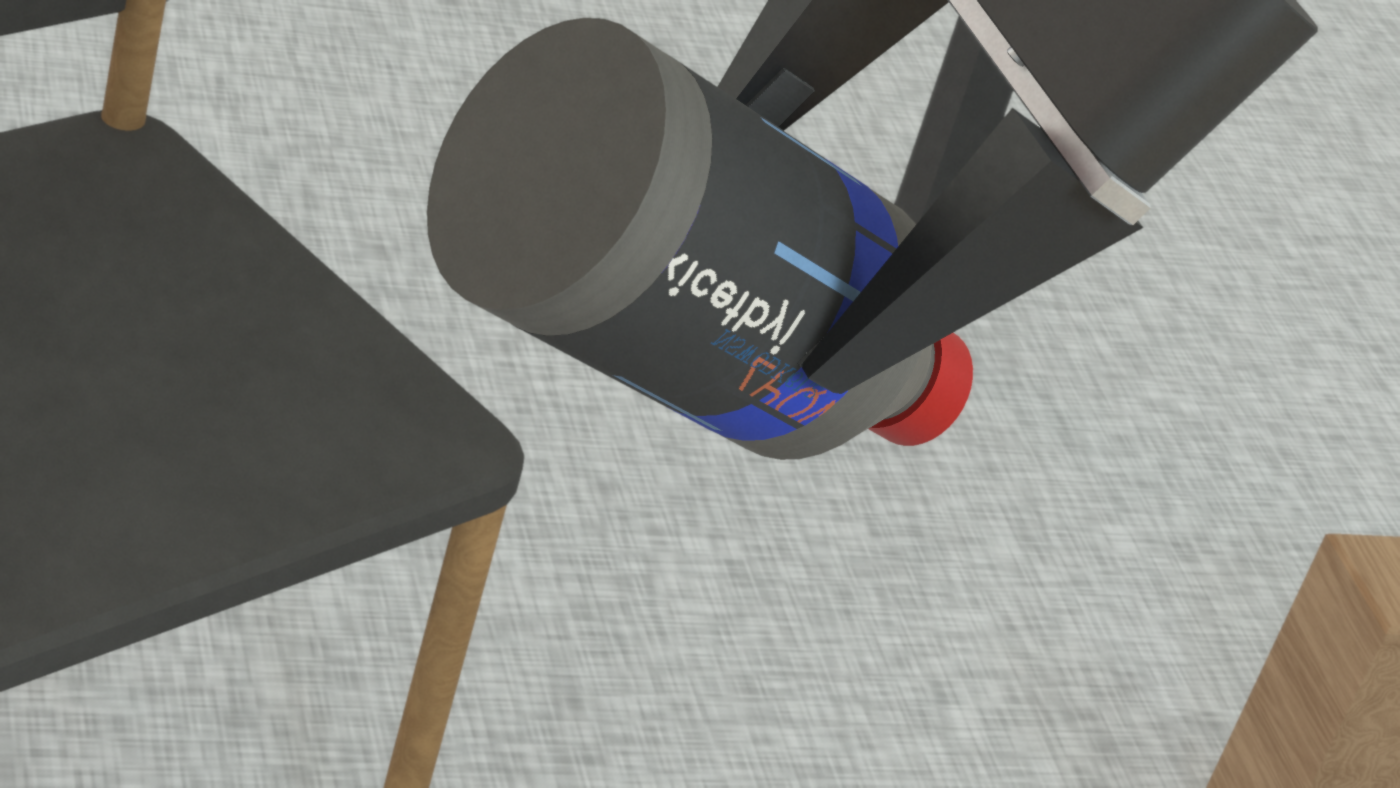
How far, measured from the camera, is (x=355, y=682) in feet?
7.549

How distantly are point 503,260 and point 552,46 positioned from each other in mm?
48

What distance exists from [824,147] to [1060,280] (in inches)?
11.14

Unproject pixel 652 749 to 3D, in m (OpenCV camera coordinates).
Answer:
(-0.036, 0.268, 2.324)

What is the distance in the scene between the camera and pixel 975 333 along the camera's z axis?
291.3 centimetres

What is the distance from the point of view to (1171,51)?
614 millimetres

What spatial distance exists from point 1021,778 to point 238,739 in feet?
2.013

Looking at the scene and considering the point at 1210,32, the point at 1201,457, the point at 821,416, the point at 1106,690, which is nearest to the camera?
the point at 1210,32

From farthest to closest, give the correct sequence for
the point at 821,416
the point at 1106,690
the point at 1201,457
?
the point at 1201,457
the point at 1106,690
the point at 821,416

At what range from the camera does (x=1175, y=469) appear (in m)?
2.812

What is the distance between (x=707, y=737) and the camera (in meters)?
2.351

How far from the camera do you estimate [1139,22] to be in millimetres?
622

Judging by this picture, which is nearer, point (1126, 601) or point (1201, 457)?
point (1126, 601)

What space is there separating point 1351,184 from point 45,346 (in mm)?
1928

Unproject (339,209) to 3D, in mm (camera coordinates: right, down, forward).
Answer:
(-328, -168, 2810)

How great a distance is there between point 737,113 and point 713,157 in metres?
0.020

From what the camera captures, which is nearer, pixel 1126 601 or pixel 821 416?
pixel 821 416

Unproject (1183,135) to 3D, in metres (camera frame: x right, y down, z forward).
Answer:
(0.097, -0.052, 0.621)

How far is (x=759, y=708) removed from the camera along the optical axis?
2.394 meters

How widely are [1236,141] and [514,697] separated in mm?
1359

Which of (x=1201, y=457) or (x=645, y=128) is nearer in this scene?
(x=645, y=128)

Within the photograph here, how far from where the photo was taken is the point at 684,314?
0.635 m

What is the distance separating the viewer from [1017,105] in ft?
10.840
